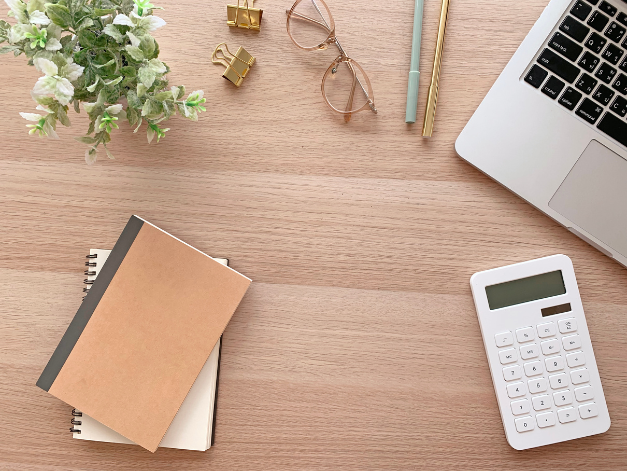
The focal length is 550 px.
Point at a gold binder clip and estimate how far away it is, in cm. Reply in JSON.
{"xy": [233, 63], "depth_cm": 53.8}
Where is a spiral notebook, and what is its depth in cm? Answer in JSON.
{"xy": [190, 411], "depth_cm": 53.8}
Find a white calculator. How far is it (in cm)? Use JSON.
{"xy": [540, 352], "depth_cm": 53.3}
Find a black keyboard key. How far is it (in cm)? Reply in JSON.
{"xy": [558, 65], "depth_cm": 51.9}
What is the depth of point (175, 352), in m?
0.532
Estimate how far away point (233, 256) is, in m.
0.547
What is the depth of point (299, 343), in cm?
54.5
